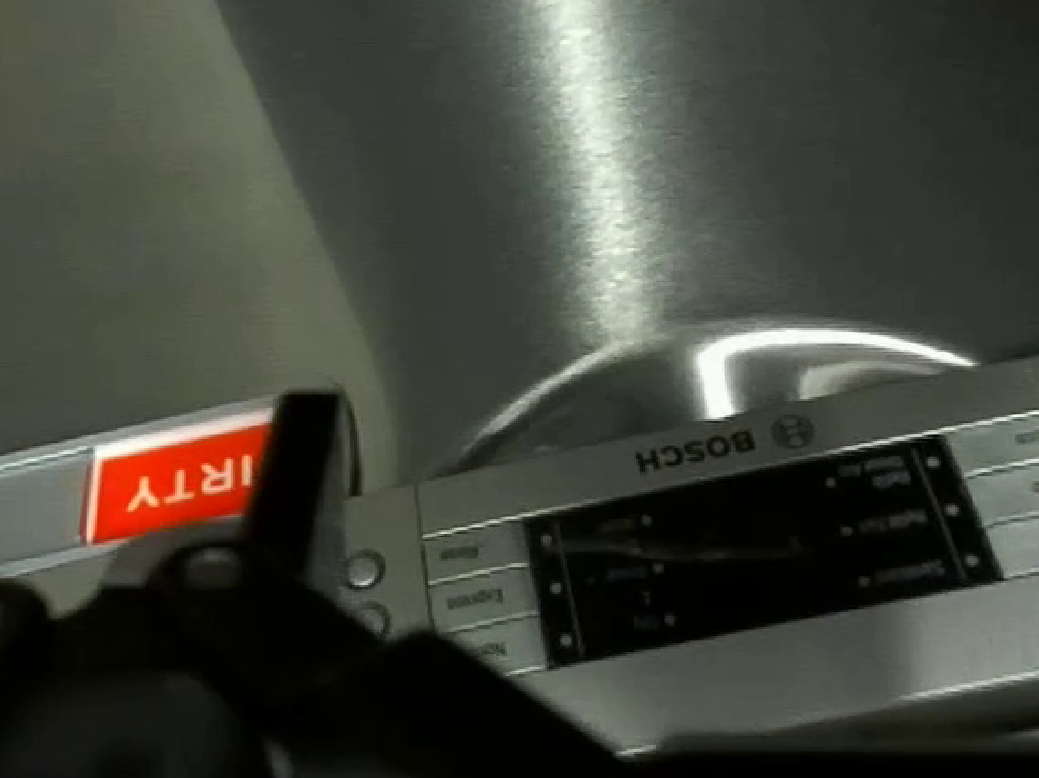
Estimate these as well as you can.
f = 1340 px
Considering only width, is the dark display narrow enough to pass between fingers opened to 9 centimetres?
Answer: yes
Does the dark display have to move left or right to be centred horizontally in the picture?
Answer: left
